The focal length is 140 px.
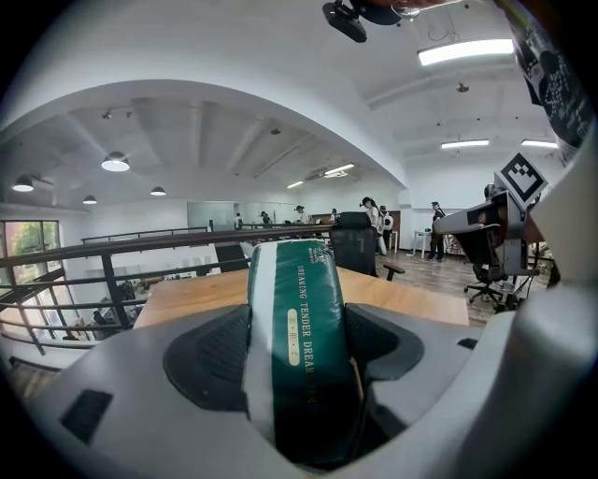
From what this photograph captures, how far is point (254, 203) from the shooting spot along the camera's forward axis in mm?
6178

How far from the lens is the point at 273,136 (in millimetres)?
3431

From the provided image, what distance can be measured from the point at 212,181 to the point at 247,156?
6.358 ft

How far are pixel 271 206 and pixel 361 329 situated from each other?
653.2cm

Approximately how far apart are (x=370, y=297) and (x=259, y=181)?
678.7 centimetres

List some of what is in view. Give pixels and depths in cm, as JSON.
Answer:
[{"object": "packet", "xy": [299, 347], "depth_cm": 7.0}]

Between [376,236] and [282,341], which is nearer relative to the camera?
[282,341]

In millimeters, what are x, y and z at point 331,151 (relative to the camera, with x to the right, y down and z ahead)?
(1066, -2797, 4043)

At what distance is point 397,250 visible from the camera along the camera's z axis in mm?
4375

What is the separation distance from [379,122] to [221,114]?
3623mm

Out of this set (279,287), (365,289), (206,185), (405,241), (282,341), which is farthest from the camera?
(206,185)

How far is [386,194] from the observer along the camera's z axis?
447.7 centimetres

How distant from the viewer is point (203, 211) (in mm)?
5166

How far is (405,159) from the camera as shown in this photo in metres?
3.690

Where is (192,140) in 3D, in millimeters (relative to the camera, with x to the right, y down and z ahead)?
(-3022, -2825, 3041)

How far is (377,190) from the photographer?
4660 millimetres

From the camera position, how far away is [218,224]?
18.372 feet

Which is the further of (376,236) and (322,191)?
(322,191)
